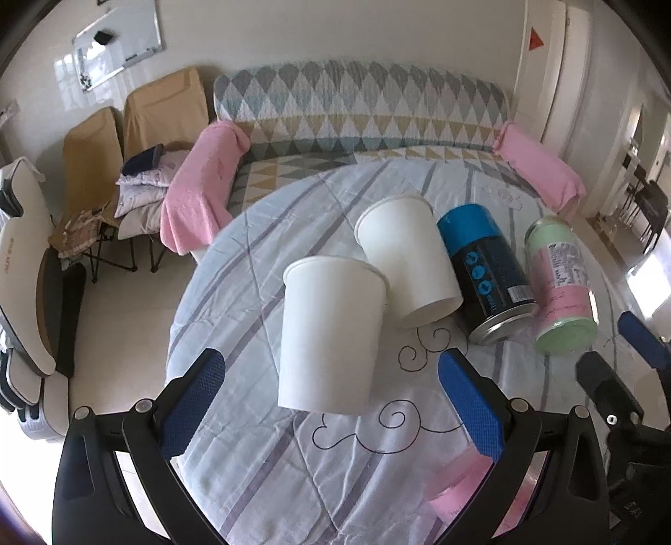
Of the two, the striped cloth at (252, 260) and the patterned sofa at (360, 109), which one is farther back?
The more distant is the patterned sofa.
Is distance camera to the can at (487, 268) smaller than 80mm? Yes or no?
no
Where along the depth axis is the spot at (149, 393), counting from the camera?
Looks like 806mm.
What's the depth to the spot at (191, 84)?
I'd estimate 852mm.
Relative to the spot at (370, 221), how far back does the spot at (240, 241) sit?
Around 62mm deeper.
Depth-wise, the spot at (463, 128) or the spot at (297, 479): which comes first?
It's the spot at (297, 479).
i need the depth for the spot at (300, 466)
Looks like 136mm.
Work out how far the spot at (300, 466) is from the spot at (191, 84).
That's roughly 1422mm.
